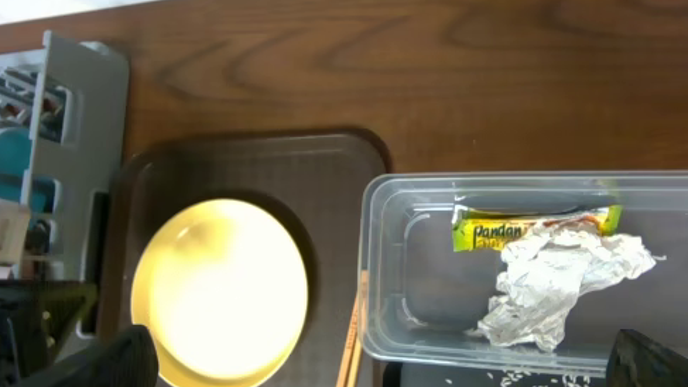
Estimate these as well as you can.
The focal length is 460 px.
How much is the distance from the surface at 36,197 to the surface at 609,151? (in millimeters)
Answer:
Around 526 millimeters.
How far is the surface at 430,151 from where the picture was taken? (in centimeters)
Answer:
Around 43.8 centimeters.
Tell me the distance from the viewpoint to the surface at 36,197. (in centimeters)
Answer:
Around 44.2 centimeters.
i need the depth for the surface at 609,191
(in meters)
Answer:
Around 0.336 meters.
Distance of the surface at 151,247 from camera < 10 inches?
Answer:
No.
